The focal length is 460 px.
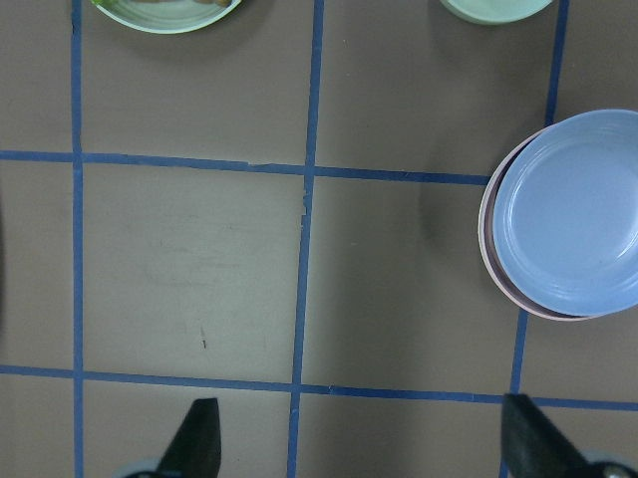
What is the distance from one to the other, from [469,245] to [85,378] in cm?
44.9

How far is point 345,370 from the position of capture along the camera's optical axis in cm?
51.1

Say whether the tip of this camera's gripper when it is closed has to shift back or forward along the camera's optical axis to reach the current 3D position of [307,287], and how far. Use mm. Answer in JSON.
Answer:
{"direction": "forward", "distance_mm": 339}

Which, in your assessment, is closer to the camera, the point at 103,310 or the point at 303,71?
the point at 303,71

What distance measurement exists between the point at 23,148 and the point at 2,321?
0.630 feet

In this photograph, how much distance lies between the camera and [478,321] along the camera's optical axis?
19.80 inches

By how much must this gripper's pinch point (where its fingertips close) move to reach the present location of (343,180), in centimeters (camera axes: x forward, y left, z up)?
(32.3, -0.9, 11.9)

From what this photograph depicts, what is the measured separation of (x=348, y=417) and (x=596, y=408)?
27.9cm

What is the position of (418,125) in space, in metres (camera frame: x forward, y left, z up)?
(0.476, -0.098, 0.116)

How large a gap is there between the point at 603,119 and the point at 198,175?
0.405 meters

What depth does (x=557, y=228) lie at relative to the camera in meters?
0.482

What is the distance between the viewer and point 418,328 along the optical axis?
50.5cm

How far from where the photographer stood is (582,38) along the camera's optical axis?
46.3 centimetres

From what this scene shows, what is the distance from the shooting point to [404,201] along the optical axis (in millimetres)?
486

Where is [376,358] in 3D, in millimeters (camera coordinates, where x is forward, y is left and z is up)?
(509, -58, -133)

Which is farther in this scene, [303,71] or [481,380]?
[481,380]

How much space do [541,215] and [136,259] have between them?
43.2 centimetres

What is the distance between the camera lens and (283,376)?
0.513 m

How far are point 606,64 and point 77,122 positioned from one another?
0.547 metres

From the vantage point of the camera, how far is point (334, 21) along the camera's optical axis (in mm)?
462

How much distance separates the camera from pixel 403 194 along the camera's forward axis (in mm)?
485

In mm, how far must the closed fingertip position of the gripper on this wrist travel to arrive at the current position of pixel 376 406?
383

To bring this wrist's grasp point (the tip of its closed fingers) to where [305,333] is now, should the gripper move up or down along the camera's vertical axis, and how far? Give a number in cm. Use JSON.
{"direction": "down", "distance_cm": 4.6}

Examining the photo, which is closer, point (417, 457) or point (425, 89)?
point (425, 89)

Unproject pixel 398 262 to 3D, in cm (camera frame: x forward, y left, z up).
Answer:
(49.5, -8.0, -2.6)
